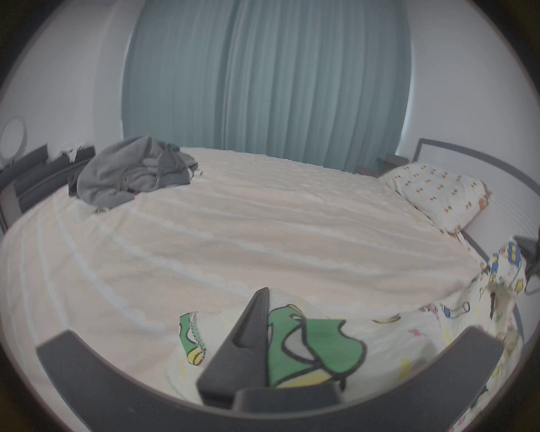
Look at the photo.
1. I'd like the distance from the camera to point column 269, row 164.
76.9 centimeters
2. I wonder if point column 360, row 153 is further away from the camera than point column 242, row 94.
Yes
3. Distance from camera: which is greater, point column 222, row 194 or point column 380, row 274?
Point column 222, row 194
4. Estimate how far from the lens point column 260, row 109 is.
110.7 centimeters
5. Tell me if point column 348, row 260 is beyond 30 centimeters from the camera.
No
